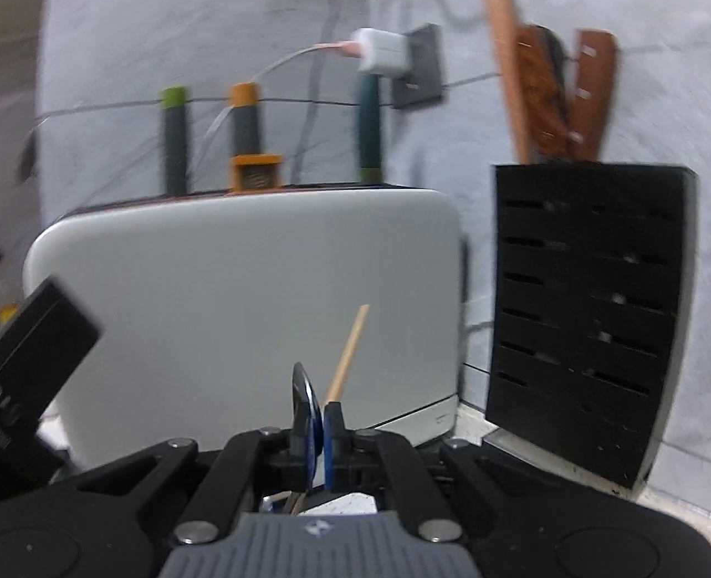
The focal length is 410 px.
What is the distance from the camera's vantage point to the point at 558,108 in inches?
10.49

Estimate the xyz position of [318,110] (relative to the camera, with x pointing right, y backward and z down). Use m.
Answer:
(-0.040, -0.451, -0.210)

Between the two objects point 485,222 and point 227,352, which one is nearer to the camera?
point 227,352

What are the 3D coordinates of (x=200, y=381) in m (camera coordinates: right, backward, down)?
(-0.111, -0.277, 0.066)

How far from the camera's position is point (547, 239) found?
11.09 inches

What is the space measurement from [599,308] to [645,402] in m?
0.074

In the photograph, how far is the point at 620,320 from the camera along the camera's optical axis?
23.8cm

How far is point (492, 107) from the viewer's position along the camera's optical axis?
35.8 centimetres

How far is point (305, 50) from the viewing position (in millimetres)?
421

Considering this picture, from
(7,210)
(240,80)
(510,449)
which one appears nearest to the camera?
(510,449)

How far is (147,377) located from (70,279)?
0.284 ft

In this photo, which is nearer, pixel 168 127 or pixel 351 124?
pixel 168 127

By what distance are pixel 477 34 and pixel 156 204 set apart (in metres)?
0.340

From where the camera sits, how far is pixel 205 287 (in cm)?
26.7

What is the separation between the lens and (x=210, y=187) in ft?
1.270

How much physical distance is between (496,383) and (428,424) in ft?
0.346

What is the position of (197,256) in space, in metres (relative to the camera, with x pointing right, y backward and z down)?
(-0.104, -0.259, -0.023)

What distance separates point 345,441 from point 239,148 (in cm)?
28.7

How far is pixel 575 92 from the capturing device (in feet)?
0.852

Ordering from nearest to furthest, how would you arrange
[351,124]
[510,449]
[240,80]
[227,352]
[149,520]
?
[149,520]
[227,352]
[510,449]
[240,80]
[351,124]

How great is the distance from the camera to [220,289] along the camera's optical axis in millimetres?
273

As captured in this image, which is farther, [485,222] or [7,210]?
[7,210]

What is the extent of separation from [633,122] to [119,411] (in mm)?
432
